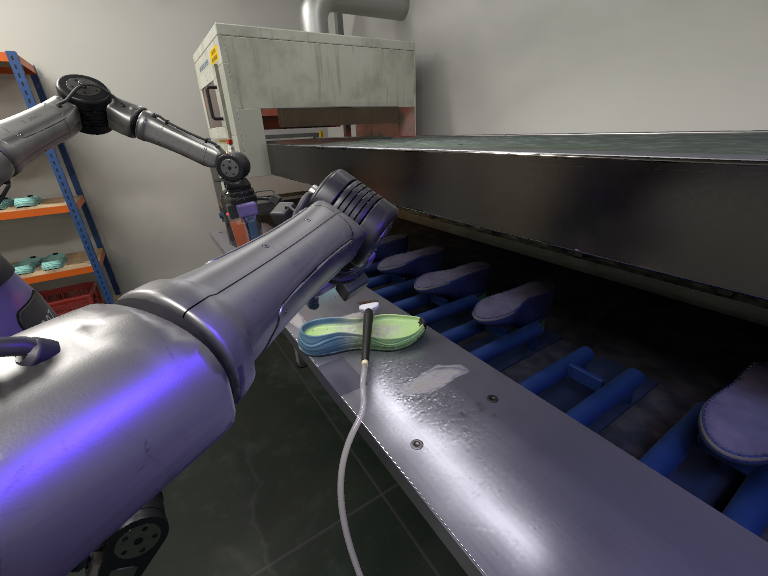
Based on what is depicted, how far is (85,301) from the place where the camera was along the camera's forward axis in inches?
100.33

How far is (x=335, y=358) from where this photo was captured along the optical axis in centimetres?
63.6

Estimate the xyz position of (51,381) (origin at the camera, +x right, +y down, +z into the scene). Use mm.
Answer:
(-98, 27, 104)

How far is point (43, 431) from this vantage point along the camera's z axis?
0.313 feet

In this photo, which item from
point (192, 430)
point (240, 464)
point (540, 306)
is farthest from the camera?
point (240, 464)

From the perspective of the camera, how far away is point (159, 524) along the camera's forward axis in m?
0.85

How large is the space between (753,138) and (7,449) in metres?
1.02

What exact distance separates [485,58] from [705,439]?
1744mm

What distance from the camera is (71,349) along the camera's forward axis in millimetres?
116

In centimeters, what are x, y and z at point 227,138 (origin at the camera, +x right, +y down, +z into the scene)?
(-69.4, -66.3, 157.8)

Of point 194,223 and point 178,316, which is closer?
point 178,316

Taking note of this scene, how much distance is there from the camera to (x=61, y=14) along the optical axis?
2.11m

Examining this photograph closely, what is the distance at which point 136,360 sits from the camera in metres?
0.12

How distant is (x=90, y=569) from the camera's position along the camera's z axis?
0.81m

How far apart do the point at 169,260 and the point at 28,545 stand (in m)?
3.19

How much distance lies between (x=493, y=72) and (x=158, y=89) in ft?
7.38

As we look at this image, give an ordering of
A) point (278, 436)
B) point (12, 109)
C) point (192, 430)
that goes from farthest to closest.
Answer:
point (12, 109) → point (278, 436) → point (192, 430)

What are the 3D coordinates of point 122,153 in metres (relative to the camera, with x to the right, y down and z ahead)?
(-1.810, -0.931, 2.462)

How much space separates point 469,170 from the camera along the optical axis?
2.050 ft

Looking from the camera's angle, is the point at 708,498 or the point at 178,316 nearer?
the point at 178,316

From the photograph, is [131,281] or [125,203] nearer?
[125,203]

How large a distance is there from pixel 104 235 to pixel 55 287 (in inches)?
19.01

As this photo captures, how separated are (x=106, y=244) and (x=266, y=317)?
311.6cm
